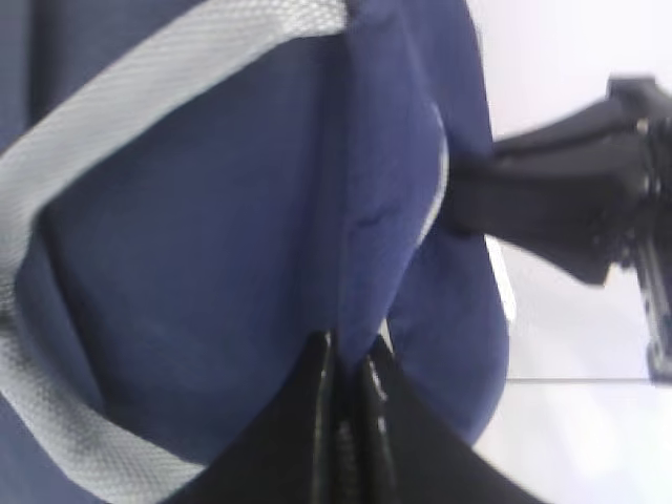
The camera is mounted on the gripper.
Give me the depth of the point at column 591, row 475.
87 centimeters
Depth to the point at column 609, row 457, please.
85 centimeters
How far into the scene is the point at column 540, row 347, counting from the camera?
83 centimeters
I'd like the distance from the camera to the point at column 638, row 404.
82 centimeters
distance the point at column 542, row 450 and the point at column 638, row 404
17 centimeters
